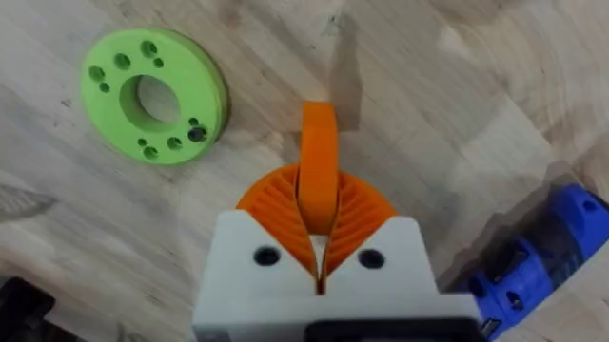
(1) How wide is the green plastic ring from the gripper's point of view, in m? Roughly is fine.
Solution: approximately 0.09 meters
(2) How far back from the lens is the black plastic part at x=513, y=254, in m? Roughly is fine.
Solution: approximately 0.25 meters
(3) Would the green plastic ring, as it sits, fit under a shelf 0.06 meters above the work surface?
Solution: yes
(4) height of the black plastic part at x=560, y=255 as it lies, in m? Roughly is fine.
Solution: approximately 0.04 meters
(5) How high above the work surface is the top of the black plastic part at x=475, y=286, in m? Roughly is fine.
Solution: approximately 0.03 meters
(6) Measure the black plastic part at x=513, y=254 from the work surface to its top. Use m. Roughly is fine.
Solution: approximately 0.03 meters
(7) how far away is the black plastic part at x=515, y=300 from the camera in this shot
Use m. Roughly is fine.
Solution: approximately 0.26 meters
